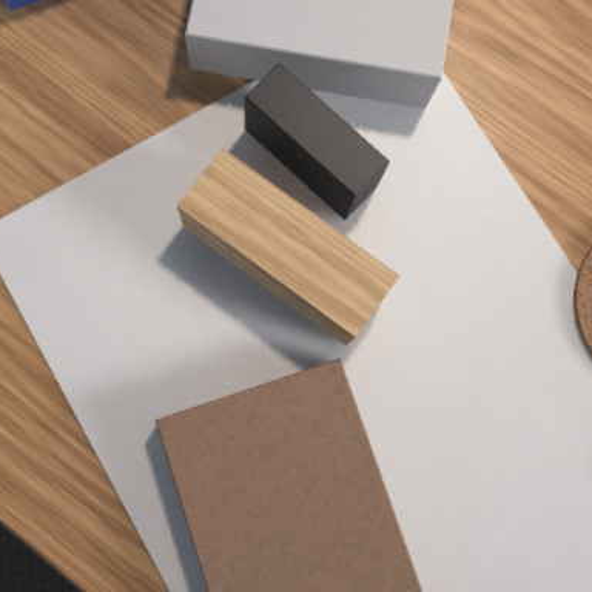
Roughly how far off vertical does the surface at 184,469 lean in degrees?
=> 90
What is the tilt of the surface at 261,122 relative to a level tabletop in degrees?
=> 89
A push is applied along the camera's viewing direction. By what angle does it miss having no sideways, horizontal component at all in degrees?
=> 11
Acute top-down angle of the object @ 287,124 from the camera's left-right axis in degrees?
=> 43
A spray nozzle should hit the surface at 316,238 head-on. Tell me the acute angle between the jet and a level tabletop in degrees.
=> 90
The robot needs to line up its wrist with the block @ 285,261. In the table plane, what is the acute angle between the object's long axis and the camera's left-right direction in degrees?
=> 36
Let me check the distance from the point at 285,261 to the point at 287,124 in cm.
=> 6
